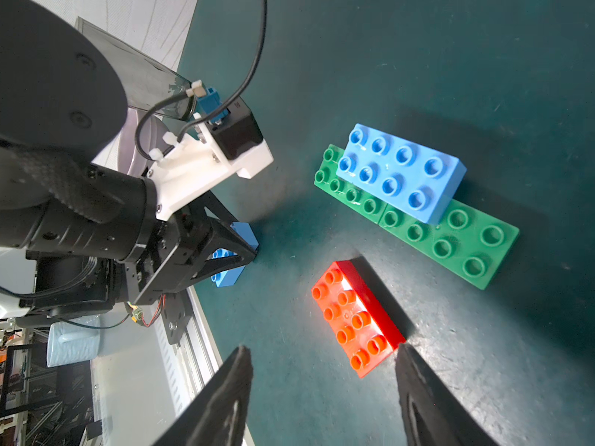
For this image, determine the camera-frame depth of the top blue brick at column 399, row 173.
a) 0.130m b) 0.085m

a)

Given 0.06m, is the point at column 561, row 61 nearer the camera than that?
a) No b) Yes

a)

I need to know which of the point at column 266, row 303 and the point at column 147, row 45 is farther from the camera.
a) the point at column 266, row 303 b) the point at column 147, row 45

b)

